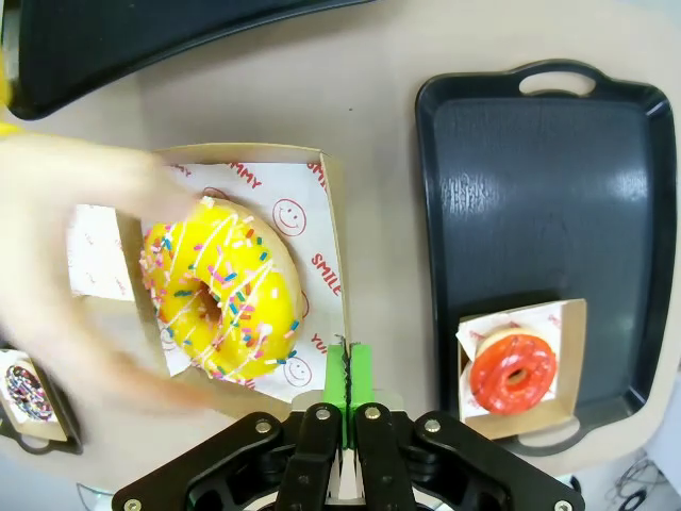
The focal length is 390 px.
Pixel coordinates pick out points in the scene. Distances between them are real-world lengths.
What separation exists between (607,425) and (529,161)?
0.368m

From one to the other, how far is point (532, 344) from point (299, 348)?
0.247 meters

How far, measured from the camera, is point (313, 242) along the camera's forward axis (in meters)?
0.164

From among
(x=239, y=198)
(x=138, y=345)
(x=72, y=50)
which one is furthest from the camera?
(x=138, y=345)

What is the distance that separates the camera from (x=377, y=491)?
0.073 m

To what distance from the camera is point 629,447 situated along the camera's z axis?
0.410 m

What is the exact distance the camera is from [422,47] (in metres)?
0.301

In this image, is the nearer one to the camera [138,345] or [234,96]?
[234,96]

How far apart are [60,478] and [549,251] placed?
2.721 feet

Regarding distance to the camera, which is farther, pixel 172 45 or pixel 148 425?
pixel 148 425

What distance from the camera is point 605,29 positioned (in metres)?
0.278

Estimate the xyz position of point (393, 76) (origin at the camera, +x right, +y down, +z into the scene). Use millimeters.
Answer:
(45, -165, 310)

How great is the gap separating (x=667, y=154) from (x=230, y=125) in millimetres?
445

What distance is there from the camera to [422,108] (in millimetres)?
295

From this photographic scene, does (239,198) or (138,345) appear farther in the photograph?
(138,345)

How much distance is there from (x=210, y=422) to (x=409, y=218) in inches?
12.71

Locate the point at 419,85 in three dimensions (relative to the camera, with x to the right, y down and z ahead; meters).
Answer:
(0.069, -0.157, 0.311)

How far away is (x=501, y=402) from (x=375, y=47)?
1.160ft

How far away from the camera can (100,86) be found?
302mm

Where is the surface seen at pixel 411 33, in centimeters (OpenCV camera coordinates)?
(6.2, -20.6, 29.8)

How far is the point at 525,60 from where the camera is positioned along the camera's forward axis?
29.7 centimetres

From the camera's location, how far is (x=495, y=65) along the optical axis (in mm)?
301

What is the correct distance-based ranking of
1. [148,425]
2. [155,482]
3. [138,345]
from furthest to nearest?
[148,425], [138,345], [155,482]
